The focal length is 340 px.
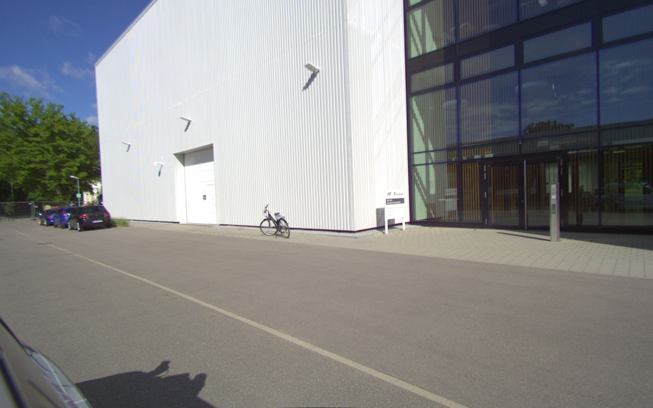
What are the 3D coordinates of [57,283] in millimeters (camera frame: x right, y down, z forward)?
(-5361, 1586, 6892)

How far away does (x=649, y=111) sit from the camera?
370 inches

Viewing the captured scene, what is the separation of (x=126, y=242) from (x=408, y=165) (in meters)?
12.3

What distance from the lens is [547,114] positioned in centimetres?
1101

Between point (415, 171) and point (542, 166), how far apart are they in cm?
488

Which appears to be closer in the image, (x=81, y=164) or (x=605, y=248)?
(x=605, y=248)

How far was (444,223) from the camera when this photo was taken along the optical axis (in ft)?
44.1

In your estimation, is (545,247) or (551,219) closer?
(545,247)

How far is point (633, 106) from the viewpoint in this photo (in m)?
9.59

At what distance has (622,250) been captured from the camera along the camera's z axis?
287 inches

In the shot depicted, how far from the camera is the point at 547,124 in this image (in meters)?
11.0

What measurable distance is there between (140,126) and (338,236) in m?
20.4

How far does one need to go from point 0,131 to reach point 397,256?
52.1 m

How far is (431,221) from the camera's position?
16004 mm

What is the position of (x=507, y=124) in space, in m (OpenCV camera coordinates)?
(6.48, -2.65, 11.78)

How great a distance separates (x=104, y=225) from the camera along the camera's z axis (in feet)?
68.1

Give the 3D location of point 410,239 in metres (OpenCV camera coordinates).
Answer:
(2.71, 1.09, 10.33)

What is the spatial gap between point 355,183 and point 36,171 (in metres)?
51.3

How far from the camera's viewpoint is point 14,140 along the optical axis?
40584 millimetres

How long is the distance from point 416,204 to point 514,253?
740 cm

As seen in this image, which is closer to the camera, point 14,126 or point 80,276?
point 80,276

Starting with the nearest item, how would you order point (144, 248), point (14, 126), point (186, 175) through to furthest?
1. point (144, 248)
2. point (186, 175)
3. point (14, 126)

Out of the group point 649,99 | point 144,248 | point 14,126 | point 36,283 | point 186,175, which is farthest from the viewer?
point 14,126
